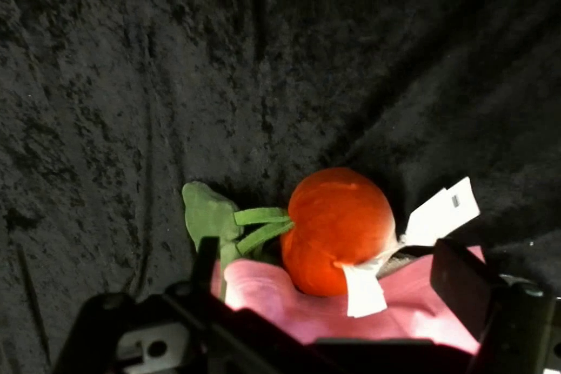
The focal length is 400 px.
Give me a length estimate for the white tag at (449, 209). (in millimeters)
Maybe 52mm.
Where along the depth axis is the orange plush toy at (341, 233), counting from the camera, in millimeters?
The depth is 220mm.
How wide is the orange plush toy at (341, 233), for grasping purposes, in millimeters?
My estimate is 75mm.
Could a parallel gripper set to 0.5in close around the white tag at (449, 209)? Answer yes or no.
No
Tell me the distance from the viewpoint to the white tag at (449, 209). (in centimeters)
About 25.9cm.
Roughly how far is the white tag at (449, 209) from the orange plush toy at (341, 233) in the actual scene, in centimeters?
Somewhere around 8.9cm.
